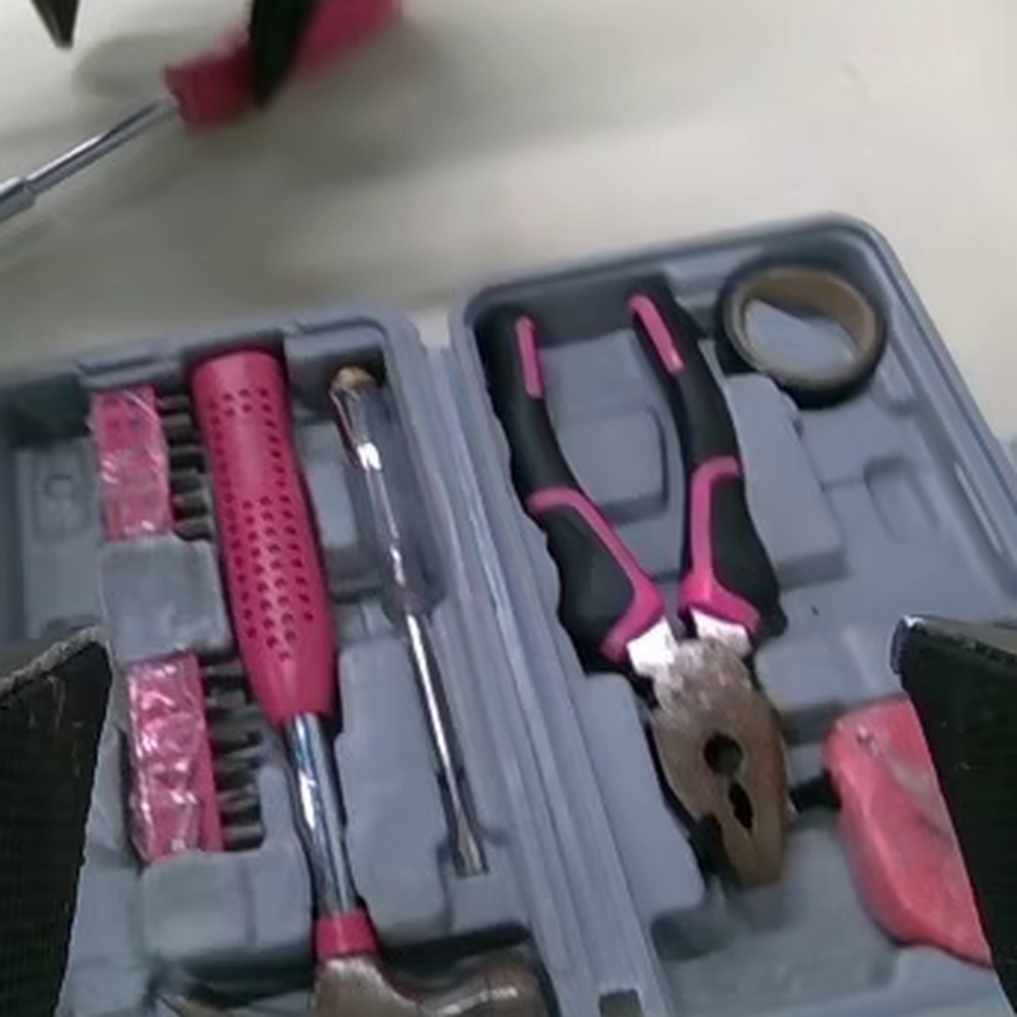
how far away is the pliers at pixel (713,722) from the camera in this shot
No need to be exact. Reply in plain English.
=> The pliers at pixel (713,722) has a depth from the camera of 25 centimetres.
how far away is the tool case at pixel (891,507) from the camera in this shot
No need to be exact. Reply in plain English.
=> The tool case at pixel (891,507) has a depth from the camera of 28 centimetres.
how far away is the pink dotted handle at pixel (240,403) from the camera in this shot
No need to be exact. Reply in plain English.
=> The pink dotted handle at pixel (240,403) has a depth from the camera of 29 centimetres.
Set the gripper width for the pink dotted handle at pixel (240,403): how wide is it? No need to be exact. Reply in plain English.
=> The real-world width of the pink dotted handle at pixel (240,403) is close to 2 centimetres.
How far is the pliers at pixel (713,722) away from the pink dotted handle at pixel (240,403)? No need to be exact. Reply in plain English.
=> Straight-line distance, the pliers at pixel (713,722) to the pink dotted handle at pixel (240,403): 14 centimetres.
